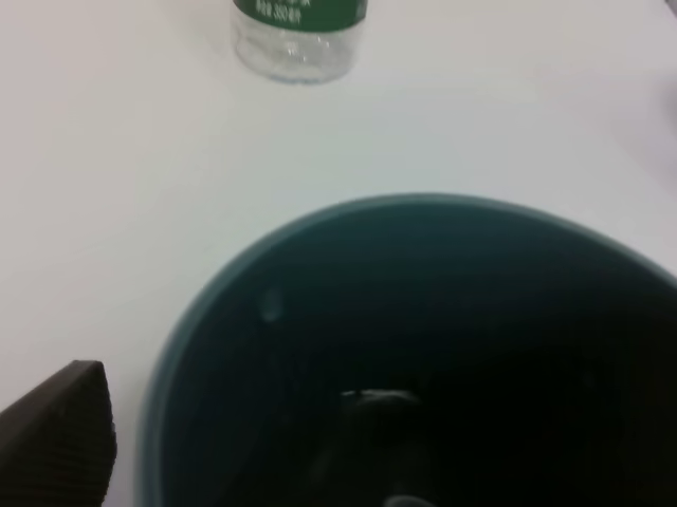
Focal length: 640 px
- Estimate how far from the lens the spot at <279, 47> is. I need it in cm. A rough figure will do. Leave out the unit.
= 29
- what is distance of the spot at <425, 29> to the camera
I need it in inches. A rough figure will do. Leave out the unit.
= 14
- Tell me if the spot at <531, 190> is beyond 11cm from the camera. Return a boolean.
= true
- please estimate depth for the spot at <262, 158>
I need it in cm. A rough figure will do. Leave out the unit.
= 25
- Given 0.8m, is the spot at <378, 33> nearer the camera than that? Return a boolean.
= true
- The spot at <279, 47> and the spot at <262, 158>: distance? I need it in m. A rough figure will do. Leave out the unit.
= 0.07
